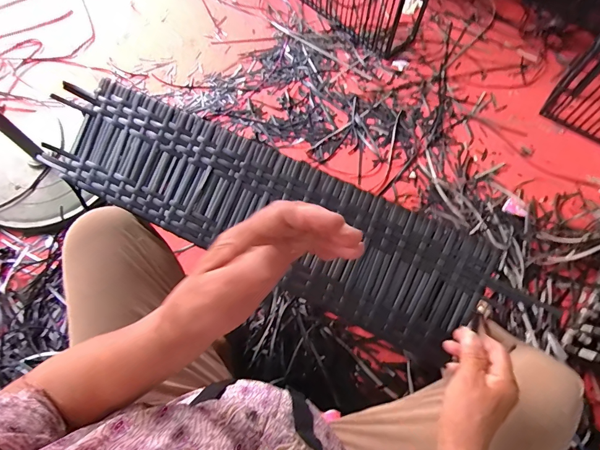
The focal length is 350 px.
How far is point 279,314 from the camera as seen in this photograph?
0.911 m

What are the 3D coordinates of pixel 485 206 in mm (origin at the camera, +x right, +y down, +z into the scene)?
(587, -58, 1125)

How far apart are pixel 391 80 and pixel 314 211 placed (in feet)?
4.297

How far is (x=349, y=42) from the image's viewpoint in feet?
4.812

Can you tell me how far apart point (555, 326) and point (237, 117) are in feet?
3.851

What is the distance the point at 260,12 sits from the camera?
1.541m

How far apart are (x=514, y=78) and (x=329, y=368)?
52.45 inches

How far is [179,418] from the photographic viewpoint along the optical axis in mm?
313

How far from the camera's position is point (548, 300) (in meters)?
1.002

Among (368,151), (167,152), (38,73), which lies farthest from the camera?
(38,73)

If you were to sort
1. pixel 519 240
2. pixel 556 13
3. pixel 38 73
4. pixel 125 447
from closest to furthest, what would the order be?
pixel 125 447 → pixel 519 240 → pixel 38 73 → pixel 556 13

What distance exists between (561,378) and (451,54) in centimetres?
138.3

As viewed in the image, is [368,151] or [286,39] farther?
[286,39]

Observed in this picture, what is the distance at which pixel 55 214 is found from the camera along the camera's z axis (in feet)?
3.396

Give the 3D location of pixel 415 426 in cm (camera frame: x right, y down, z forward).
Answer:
(15.5, 27.0, 47.6)

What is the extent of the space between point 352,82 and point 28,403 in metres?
1.345

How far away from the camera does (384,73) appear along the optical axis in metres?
1.388

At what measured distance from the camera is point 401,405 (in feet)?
1.683

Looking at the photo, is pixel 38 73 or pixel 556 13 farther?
pixel 556 13

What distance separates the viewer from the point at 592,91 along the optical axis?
119.2 cm

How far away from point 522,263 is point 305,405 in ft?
2.854

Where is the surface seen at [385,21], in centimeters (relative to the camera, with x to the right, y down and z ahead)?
(32.2, -76.6, 133.3)

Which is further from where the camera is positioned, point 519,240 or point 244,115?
point 244,115
